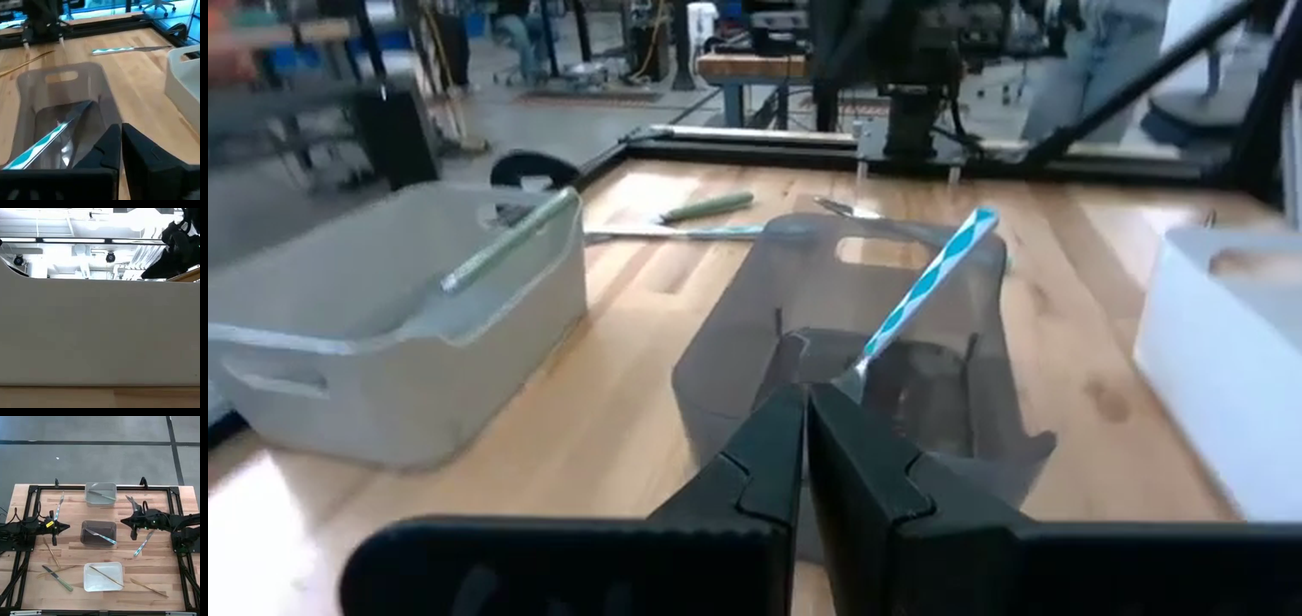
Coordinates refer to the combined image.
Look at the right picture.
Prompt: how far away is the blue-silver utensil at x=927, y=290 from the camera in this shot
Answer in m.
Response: around 0.289 metres

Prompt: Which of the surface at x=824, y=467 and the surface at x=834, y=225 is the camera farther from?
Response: the surface at x=834, y=225

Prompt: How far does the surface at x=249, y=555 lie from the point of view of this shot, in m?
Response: around 0.240 metres

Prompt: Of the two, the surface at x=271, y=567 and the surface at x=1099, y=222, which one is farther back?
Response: the surface at x=1099, y=222

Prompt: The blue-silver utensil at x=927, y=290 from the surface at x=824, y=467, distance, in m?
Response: around 0.221 metres

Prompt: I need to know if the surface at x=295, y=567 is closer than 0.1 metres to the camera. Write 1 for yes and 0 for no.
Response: 0

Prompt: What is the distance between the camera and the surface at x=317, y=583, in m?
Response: around 0.229 metres

